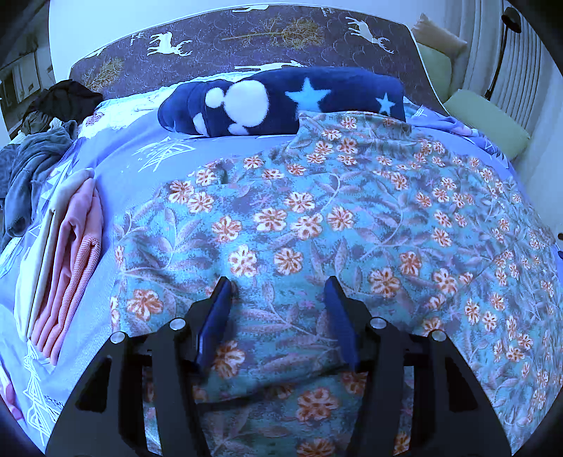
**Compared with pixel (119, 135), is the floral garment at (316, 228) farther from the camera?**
no

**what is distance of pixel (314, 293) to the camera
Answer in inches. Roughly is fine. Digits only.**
4

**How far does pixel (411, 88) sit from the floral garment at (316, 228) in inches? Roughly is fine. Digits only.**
41

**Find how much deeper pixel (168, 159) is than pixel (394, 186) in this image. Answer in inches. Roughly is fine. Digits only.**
2

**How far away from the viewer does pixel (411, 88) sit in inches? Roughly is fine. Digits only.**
28

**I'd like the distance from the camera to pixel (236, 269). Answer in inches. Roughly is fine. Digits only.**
5

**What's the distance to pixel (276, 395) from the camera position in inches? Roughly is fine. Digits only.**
3

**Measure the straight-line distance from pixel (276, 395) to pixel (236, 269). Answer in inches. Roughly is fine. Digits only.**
3

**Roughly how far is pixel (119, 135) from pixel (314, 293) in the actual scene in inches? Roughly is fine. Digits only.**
24

